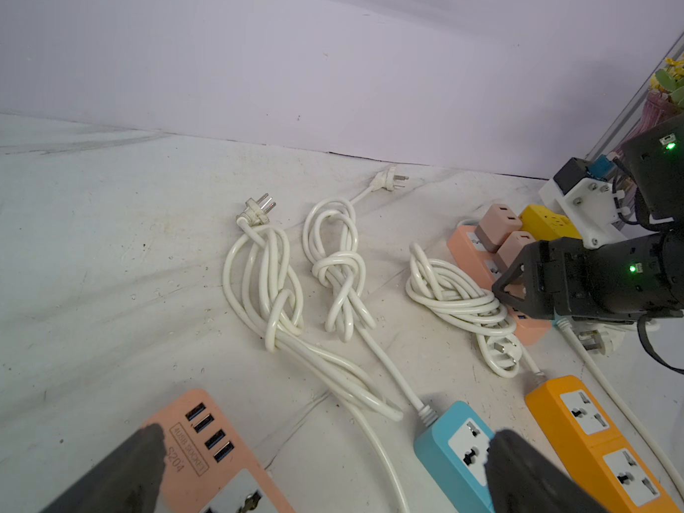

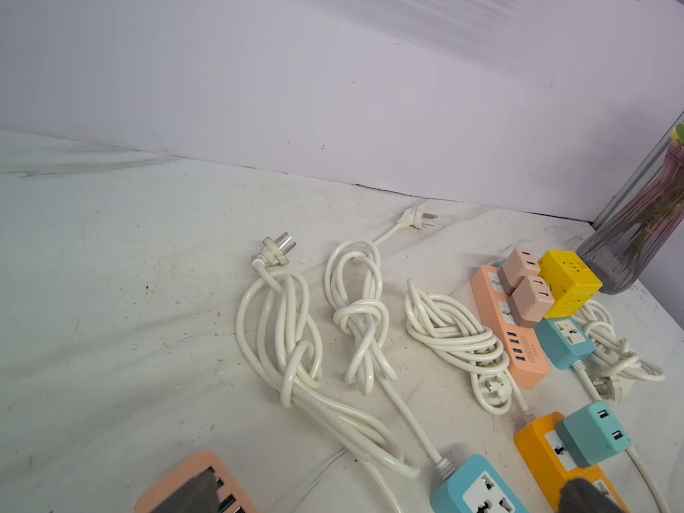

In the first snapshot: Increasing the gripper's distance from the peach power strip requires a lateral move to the right.
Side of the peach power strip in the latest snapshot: right.
